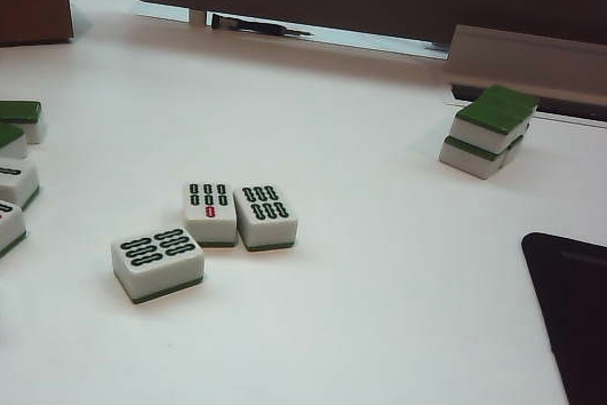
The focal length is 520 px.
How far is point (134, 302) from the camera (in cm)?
29.2
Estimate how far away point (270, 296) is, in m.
0.306
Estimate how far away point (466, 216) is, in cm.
39.5
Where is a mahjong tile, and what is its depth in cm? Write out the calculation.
Pixel: (158, 263)
Endpoints: (115, 274), (204, 255)
Size in the image = sqrt((204 - 115)^2 + (274 - 255)^2) = 91 px
Physical size: about 5.1 cm
Distance from the camera = focal length * physical size / size in the image = 520 * 5.1 / 91 = 29.1 cm
